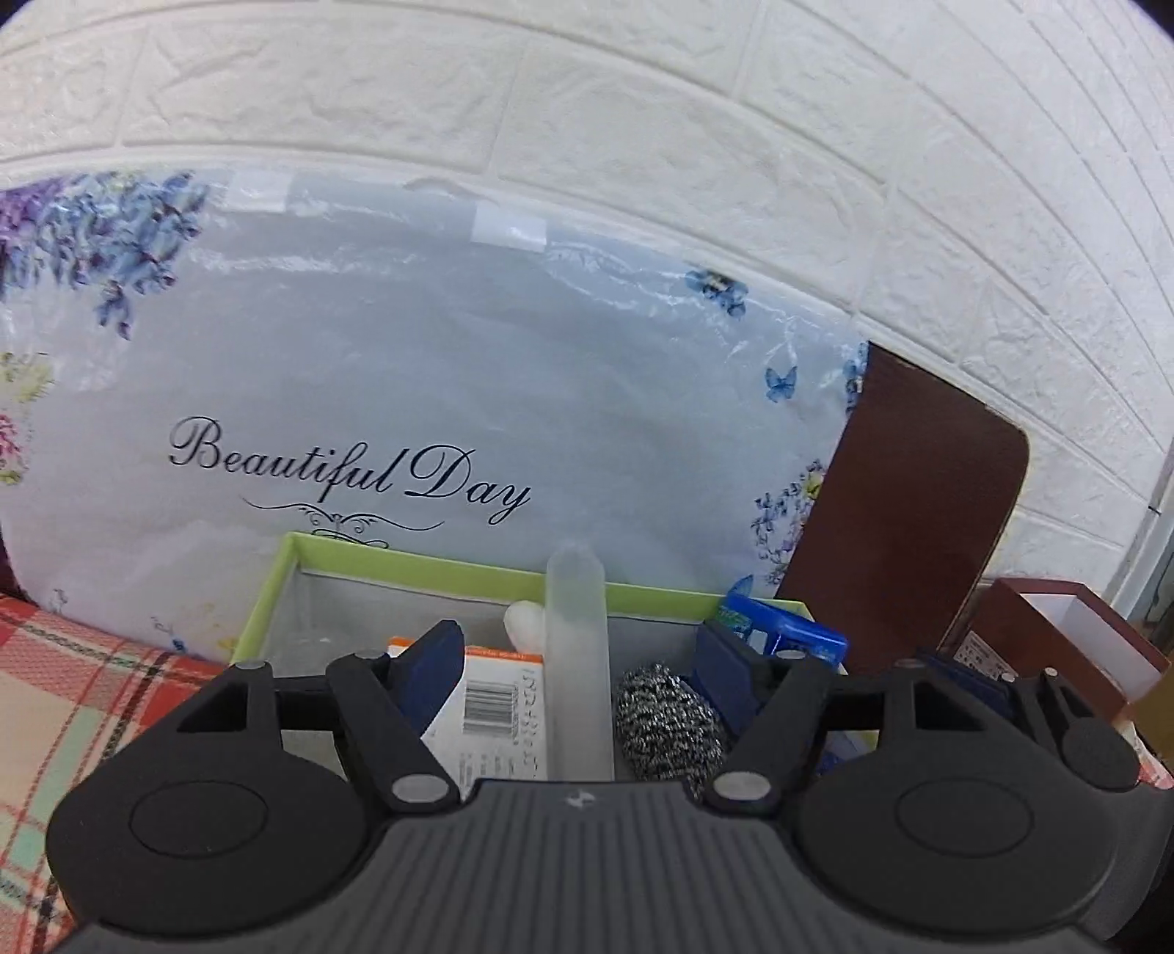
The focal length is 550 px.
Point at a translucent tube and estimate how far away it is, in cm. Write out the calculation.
Position in the image: (577, 602)
Endpoints: (543, 664), (609, 662)
Apparent size = sqrt((609 - 543)^2 + (664 - 662)^2) = 66 px
Physical size ≈ 2.8 cm
Distance = focal length * physical size / apparent size = 550 * 2.8 / 66 = 23.3 cm
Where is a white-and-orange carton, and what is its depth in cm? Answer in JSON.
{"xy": [500, 705], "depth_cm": 19.9}
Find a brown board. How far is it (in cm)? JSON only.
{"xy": [918, 500], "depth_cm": 29.3}
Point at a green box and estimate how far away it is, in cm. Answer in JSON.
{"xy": [412, 562], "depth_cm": 24.0}
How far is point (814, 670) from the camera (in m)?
0.093
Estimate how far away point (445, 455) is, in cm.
22.6
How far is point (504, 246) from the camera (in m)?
0.193
